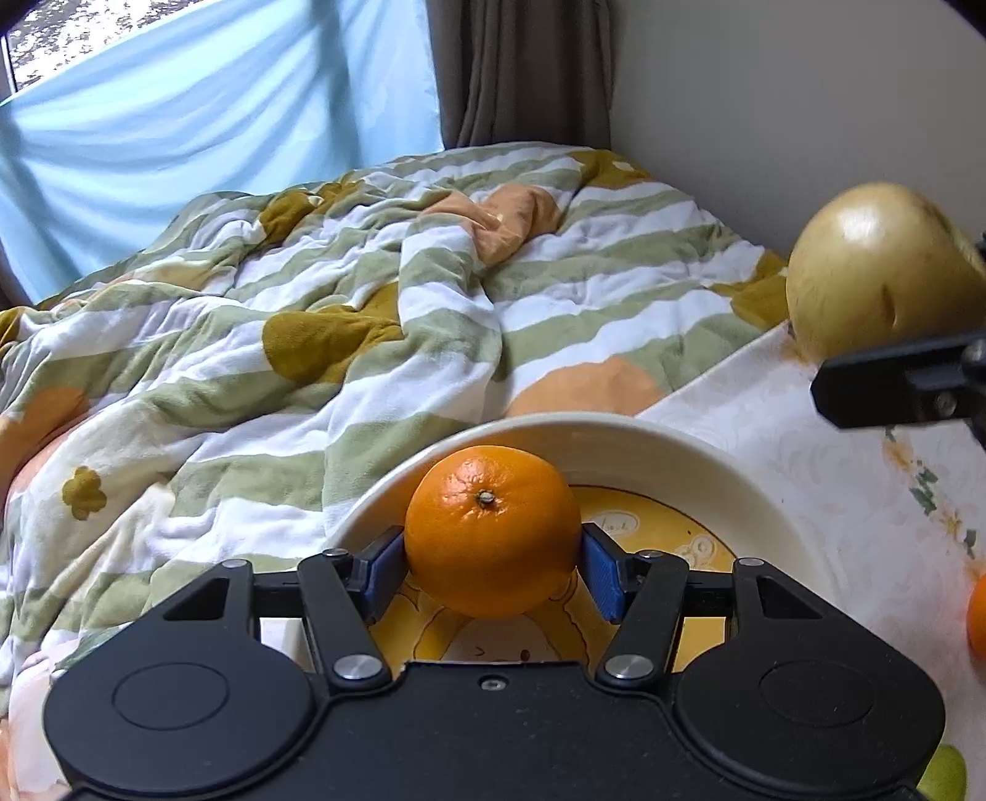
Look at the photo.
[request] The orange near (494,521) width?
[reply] Around 5.1 centimetres across.
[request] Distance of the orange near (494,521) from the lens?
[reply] The orange near (494,521) sits about 12.3 centimetres away.
